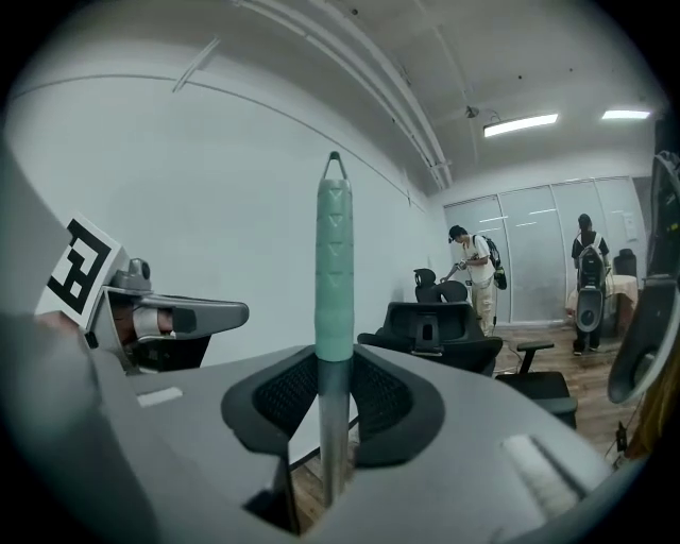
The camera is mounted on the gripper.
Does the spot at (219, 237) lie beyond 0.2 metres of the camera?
Yes.

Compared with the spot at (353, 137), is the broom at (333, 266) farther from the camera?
No.

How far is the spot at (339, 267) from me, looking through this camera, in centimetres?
9.9 centimetres.

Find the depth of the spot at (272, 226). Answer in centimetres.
66.5 centimetres.

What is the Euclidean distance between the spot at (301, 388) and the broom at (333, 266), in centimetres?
7.8 centimetres.

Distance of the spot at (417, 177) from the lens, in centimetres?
232.4 centimetres.

